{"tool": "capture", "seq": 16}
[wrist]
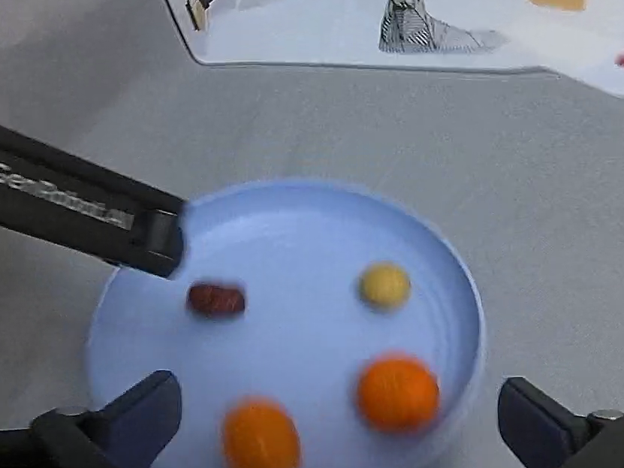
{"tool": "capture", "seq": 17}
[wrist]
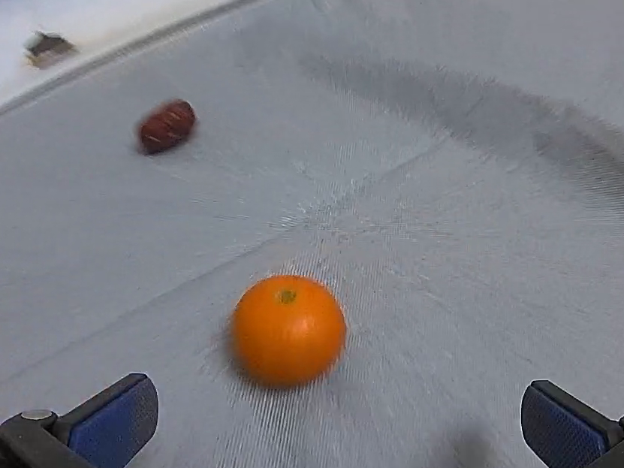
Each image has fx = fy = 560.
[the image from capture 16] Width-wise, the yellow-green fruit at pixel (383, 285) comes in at 2.8 centimeters.
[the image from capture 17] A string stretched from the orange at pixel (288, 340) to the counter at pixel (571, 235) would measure 13.1 centimeters.
